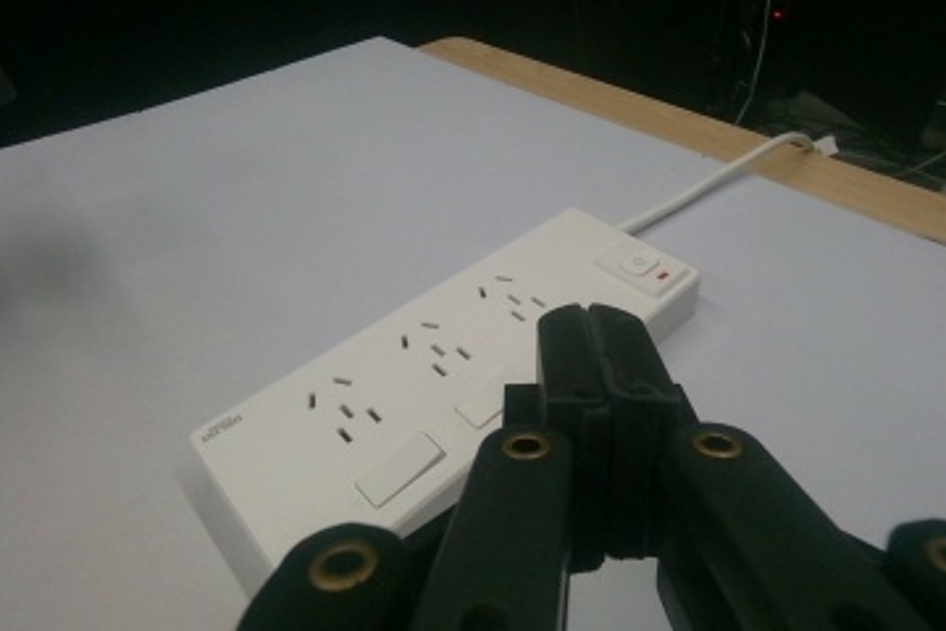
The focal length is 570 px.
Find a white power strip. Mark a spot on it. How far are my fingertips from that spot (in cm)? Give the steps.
Where the fingertips would meet: at (567, 348), depth: about 11.2 cm
White power strip: at (348, 448), depth: about 20.9 cm
Forward = object depth - fingertip depth = 20.9 - 11.2 = 9.7 cm
Right of the fingertips: about -7.3 cm
Down from the fingertips: about 4.2 cm
Total distance = sqrt(forward^2 + right^2 + down^2) = sqrt(9.7^2 + (-7.3)^2 + 4.2^2) = 12.8 cm
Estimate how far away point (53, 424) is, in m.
0.249
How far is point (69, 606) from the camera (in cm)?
19.3
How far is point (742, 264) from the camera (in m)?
0.321
